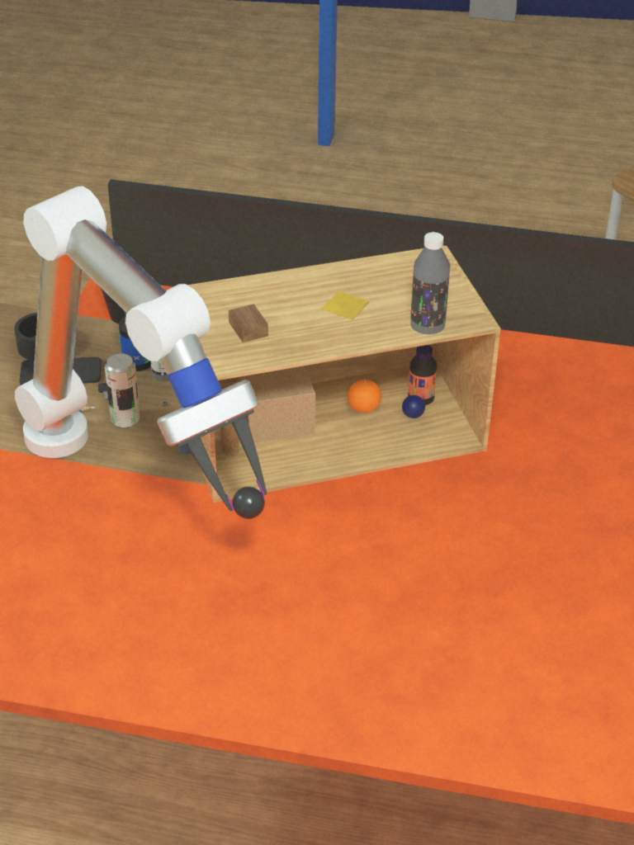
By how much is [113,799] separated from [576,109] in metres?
3.12

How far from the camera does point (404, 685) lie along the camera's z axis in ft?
7.15

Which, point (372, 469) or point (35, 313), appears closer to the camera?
point (372, 469)

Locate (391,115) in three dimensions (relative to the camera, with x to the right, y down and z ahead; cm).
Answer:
(25.5, -104.9, 498.8)

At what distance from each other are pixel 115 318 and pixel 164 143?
2.10 meters

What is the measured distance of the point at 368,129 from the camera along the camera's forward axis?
16.127 feet

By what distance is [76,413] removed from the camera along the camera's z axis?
102.49 inches

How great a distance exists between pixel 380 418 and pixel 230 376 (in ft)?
1.36

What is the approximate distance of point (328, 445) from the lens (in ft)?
8.49

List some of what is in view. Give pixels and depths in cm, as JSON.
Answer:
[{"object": "bottle", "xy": [430, 287], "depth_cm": 234.4}]

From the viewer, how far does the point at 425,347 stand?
103.37 inches

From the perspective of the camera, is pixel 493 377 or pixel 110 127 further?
pixel 110 127

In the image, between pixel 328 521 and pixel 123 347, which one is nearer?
pixel 328 521

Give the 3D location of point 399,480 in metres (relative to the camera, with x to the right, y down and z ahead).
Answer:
(0.144, 0.101, 2.528)

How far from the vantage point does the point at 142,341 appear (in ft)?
7.07

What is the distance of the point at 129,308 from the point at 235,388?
7.76 inches

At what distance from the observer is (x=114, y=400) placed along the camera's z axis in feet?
8.48

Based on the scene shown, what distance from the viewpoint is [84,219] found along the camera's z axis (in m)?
2.20
